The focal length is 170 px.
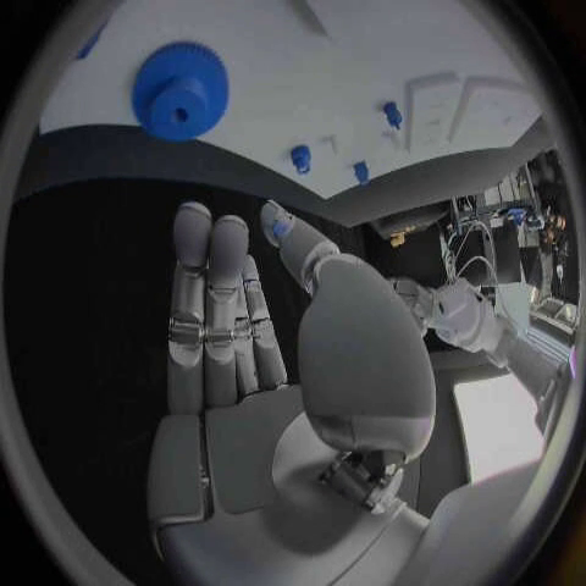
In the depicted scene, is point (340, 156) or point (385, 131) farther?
point (340, 156)

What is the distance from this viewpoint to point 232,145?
0.421ft

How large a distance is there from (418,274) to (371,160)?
2598 mm

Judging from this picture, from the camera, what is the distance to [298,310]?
1.073 metres

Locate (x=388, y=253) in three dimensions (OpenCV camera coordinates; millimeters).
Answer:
(1555, -490, 2248)

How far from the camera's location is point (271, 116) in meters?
0.107

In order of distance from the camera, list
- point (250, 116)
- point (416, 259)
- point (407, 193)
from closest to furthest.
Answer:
point (250, 116), point (407, 193), point (416, 259)

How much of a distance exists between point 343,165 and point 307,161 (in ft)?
0.266

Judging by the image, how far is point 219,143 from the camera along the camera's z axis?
4.71 inches

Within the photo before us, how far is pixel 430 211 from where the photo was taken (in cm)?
89.1

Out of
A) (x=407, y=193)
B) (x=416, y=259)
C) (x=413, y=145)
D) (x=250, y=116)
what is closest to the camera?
(x=250, y=116)

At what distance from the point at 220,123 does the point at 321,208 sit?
1.027 ft

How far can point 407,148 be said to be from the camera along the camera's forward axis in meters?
0.156

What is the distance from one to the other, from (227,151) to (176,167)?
5.6cm

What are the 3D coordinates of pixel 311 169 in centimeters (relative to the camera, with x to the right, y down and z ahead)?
(3.2, -13.3, 19.8)

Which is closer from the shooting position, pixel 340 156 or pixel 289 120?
pixel 289 120

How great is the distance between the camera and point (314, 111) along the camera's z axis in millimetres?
108

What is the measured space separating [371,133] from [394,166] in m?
0.110

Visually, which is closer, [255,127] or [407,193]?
[255,127]

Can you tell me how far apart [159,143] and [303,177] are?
0.183 m

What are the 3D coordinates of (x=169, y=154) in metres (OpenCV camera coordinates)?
(-0.111, -0.103, 0.109)

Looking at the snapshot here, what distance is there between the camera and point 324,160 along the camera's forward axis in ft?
0.597

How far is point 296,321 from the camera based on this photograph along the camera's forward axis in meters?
1.046
